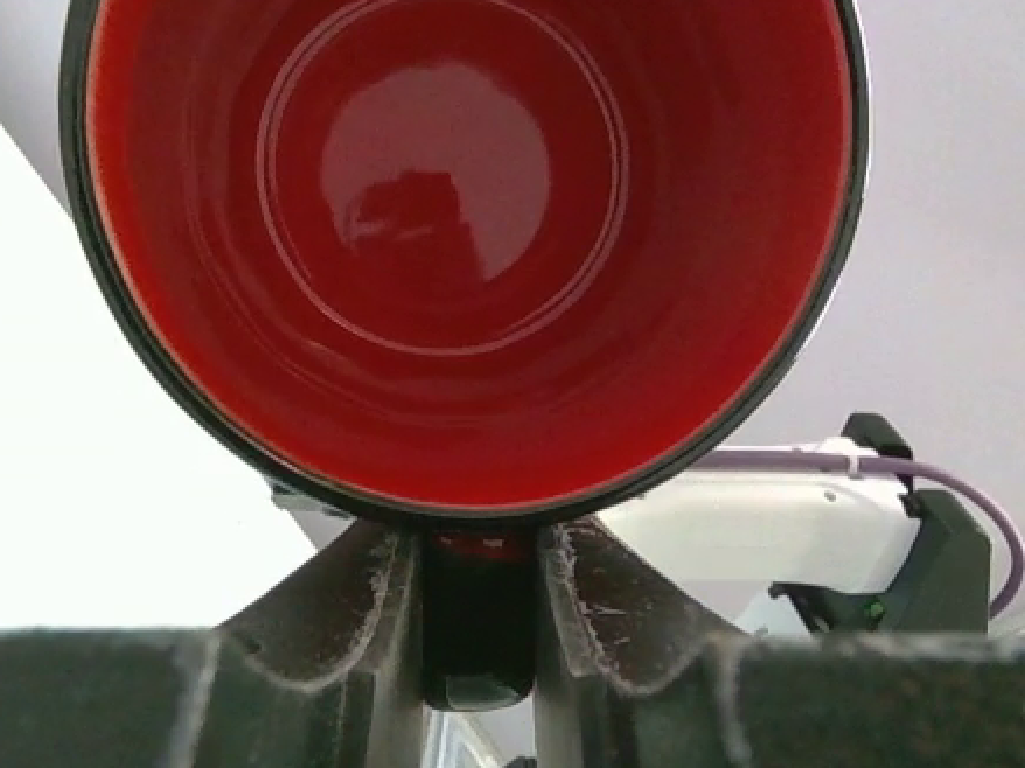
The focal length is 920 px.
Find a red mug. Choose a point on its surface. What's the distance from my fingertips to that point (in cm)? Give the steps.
Where the fingertips would meet: at (484, 477), depth ≈ 14.9 cm
Red mug: at (465, 103), depth ≈ 14.5 cm
Forward = object depth - fingertip depth = 14.5 - 14.9 = -0.4 cm
Right of the fingertips ≈ -0.3 cm
Down from the fingertips ≈ -6.0 cm
Total distance = √(forward² + right² + down²) = √((-0.4)² + (-0.3)² + (-6.0)²) = 6.0 cm
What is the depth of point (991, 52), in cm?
72.7
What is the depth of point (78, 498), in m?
0.550
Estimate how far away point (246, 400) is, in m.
0.111
